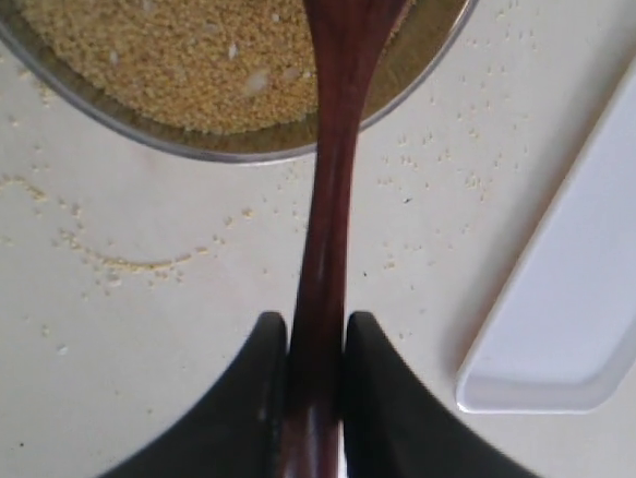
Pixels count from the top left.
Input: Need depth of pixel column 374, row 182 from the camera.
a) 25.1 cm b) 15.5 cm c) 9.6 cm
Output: a
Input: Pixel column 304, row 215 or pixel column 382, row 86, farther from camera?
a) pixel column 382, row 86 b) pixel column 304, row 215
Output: b
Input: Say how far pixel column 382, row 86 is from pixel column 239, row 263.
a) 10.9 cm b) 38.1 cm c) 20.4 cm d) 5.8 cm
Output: a
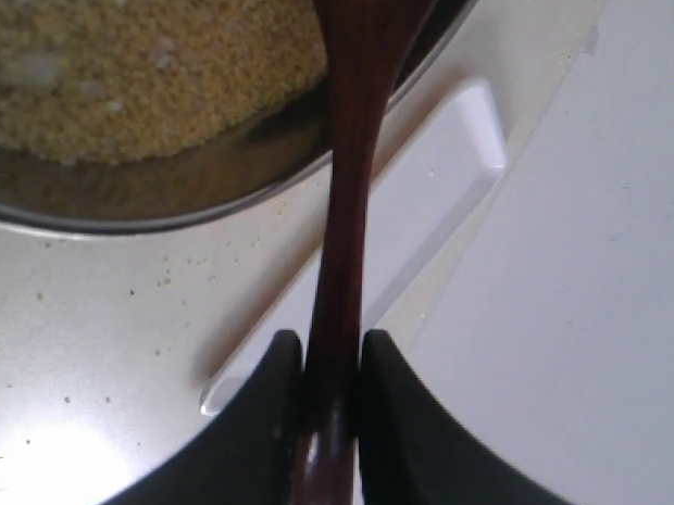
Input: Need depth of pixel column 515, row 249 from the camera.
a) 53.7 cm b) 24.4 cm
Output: a
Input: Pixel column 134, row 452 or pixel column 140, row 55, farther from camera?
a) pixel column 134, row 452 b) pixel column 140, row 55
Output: a
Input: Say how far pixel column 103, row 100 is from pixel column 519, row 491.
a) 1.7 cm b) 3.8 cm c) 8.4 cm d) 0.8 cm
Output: c
